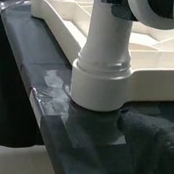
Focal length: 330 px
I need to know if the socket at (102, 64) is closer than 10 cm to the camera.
No
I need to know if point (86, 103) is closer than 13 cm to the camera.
No
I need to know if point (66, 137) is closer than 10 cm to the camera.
No
